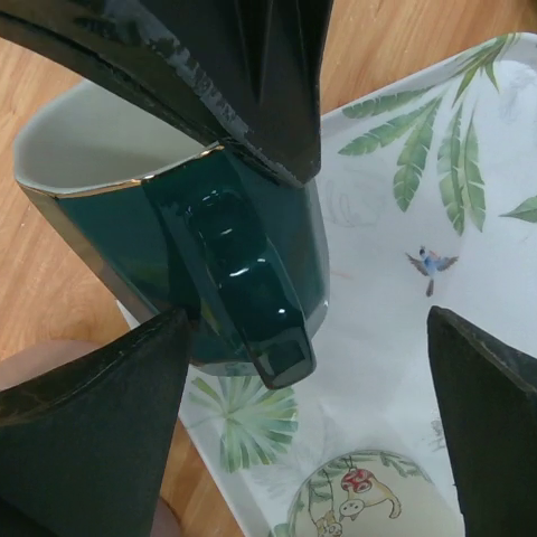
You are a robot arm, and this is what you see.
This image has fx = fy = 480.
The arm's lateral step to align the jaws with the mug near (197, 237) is 2.1 centimetres to the left.
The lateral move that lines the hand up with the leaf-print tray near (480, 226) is 11.4 centimetres to the right.
